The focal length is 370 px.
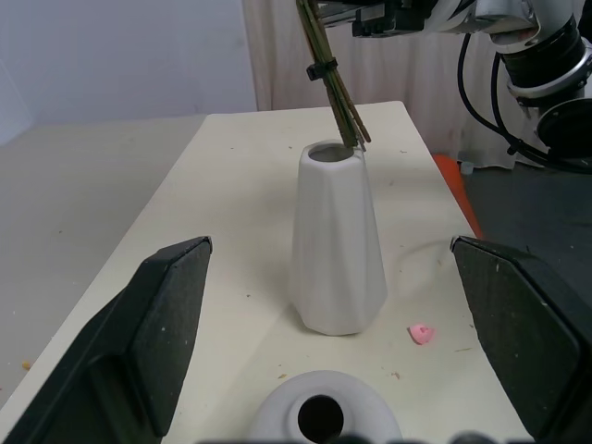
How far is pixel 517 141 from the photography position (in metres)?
0.36

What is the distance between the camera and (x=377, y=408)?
0.521 ft

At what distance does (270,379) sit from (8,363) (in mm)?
218

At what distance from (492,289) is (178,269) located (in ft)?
0.23

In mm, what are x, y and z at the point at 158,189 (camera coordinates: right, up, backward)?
(-190, 48, -503)

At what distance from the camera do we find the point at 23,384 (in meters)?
0.28

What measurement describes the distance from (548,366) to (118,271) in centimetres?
38.0

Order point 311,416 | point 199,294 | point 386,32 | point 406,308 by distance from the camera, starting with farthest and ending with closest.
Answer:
point 406,308
point 386,32
point 311,416
point 199,294

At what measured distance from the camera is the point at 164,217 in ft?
1.45

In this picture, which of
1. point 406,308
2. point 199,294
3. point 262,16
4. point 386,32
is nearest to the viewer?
point 199,294

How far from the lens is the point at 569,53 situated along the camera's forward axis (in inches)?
11.58

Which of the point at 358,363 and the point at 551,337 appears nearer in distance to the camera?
the point at 551,337

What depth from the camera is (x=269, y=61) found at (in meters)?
1.25

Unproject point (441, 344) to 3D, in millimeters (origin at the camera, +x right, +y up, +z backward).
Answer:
(108, -90, -269)

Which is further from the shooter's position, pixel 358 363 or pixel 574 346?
pixel 358 363

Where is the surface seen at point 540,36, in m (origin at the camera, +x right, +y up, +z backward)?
(0.195, 0.150, -0.288)

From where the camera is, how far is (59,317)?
32.7 centimetres

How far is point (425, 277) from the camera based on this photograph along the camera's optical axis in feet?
1.06

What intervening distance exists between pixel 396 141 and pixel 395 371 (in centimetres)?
38.5

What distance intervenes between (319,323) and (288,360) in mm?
36

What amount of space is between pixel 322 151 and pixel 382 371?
159mm

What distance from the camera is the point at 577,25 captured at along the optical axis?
0.30 m

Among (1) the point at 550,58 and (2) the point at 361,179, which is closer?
(2) the point at 361,179
